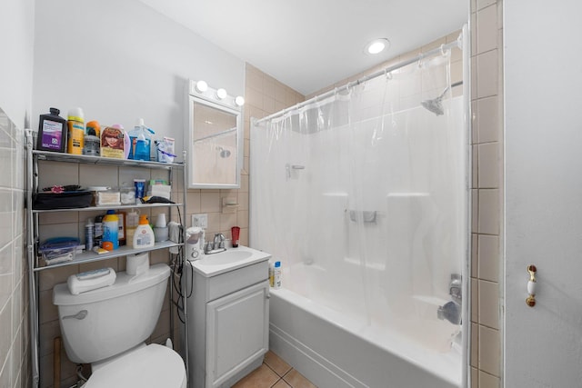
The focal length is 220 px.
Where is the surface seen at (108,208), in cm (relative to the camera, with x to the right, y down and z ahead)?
(-84, 7, 99)

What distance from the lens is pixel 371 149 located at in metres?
1.30

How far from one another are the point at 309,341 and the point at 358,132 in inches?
53.3

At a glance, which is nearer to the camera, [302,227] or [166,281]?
[166,281]

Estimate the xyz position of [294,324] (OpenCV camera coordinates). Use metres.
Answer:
(0.02, 0.89, 1.47)

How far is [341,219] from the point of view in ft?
4.95

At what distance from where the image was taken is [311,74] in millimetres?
2049

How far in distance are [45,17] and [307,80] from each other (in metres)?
1.77

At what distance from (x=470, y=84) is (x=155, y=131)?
1.63 metres

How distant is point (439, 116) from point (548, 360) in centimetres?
102

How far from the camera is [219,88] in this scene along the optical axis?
5.51 feet

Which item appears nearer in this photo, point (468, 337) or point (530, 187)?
point (530, 187)

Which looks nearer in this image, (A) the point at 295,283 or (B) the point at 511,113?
(B) the point at 511,113

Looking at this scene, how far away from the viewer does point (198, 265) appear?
1.27m

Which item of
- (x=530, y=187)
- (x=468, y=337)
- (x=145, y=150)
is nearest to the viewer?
(x=530, y=187)

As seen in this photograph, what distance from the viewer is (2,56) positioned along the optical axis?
21.5 inches

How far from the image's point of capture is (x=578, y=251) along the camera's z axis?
624 millimetres

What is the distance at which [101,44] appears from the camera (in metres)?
1.16

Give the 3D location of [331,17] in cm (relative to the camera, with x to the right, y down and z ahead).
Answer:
(26, -115, 140)

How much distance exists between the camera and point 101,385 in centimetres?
82

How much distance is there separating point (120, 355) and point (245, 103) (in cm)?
183

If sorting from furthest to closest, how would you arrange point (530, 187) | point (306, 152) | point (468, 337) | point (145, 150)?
point (306, 152), point (145, 150), point (468, 337), point (530, 187)

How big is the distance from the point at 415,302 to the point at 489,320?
1.44 feet
